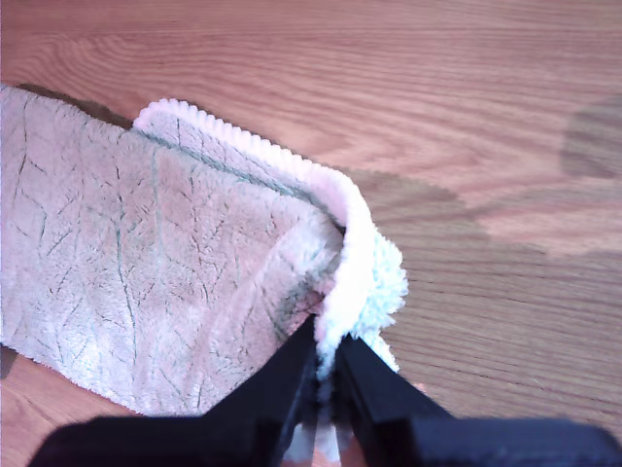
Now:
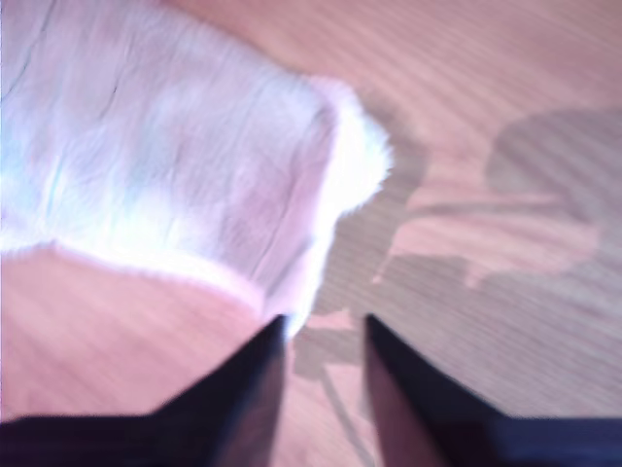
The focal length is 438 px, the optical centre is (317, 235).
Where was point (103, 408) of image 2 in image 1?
out of view
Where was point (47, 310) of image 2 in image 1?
hidden
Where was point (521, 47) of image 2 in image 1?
[491, 57]
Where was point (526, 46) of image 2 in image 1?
[495, 54]
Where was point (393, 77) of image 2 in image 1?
[391, 120]
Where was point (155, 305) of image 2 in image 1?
hidden
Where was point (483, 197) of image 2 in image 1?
[509, 190]
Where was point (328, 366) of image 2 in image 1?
hidden
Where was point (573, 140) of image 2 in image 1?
[570, 112]
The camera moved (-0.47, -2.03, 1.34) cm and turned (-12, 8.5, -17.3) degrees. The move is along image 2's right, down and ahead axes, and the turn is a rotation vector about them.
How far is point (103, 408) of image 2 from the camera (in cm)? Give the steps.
Match in image 1: out of view, so can't triangulate
Depth ≈ 19.3 cm
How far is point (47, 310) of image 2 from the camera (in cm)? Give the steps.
Match in image 1: hidden, so can't triangulate
Depth ≈ 19.8 cm
